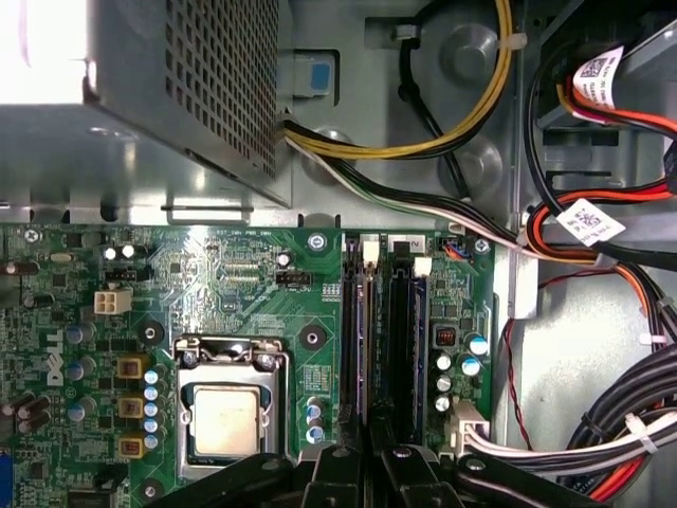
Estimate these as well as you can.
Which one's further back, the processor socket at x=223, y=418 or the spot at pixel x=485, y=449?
The processor socket at x=223, y=418.
